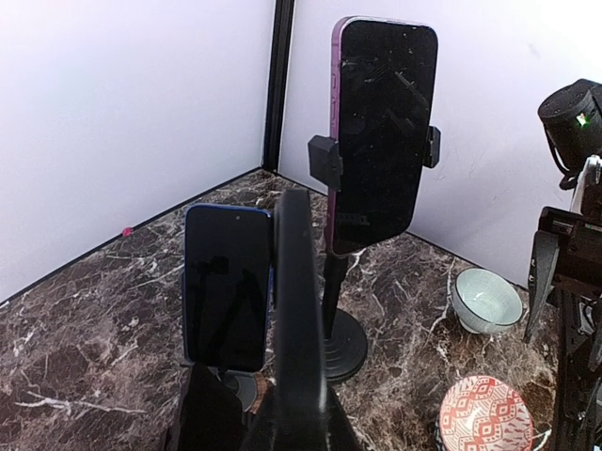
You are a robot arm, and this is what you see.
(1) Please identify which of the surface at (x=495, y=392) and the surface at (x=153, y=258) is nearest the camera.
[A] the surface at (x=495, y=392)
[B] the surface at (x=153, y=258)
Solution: A
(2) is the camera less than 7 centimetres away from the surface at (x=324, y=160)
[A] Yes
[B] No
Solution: B
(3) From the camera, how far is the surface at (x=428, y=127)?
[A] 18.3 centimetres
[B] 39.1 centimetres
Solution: A
